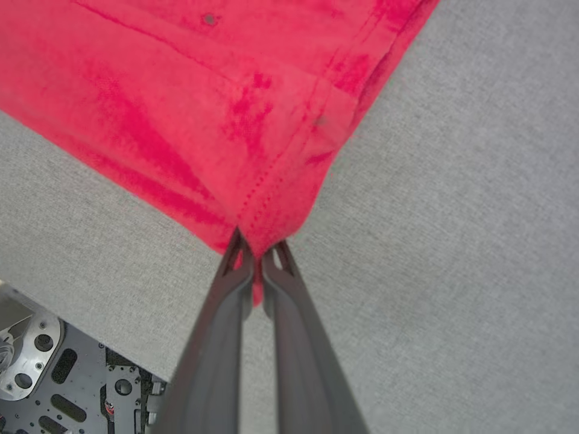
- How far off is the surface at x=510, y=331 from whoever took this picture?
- Roughly 20.0cm from the viewpoint.
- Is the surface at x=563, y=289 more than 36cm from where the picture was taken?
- no
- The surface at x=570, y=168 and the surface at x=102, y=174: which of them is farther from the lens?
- Looks like the surface at x=570, y=168.
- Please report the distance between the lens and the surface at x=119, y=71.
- The camera is 14.9cm from the surface at x=119, y=71.
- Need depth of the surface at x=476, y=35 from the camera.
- It's 17.6cm away.
